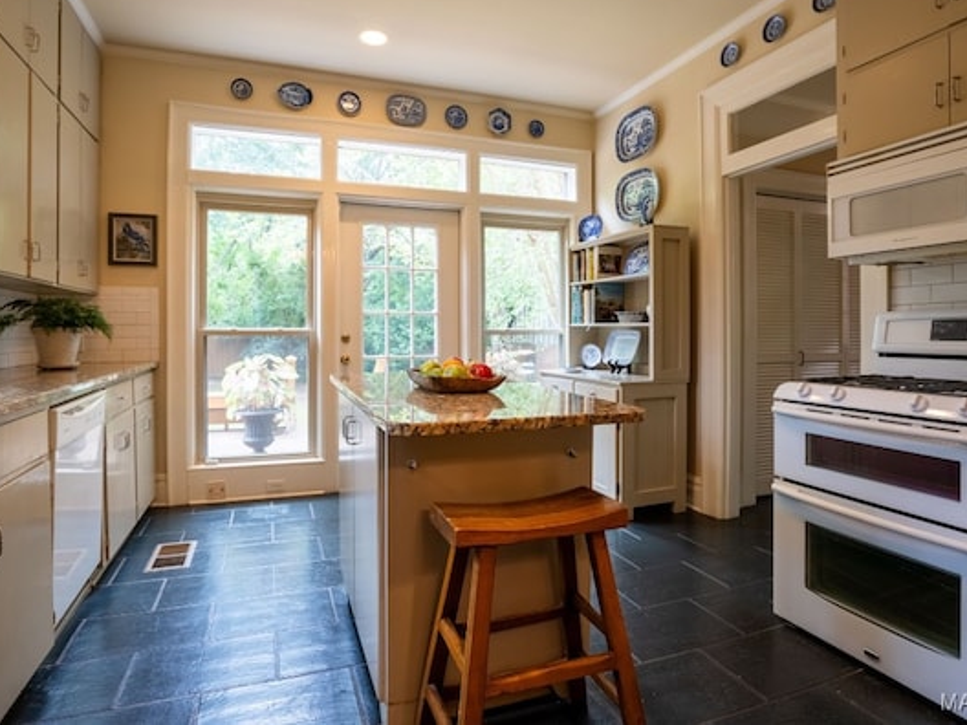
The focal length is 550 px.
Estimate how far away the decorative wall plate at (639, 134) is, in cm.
387.3
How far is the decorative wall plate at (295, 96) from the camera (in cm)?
365.3
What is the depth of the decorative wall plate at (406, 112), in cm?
389.1
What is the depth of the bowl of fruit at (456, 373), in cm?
186.0
